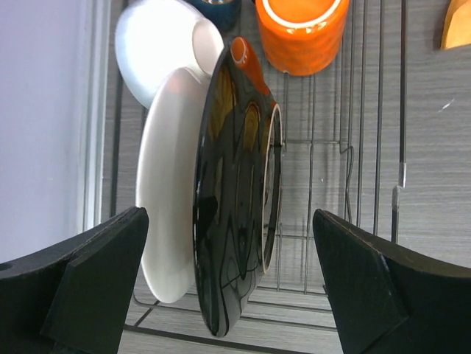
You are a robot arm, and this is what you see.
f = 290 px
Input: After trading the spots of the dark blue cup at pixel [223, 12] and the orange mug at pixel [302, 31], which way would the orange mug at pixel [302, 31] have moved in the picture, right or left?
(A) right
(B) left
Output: (B)
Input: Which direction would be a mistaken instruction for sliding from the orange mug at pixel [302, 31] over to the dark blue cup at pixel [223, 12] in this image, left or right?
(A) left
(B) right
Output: (B)
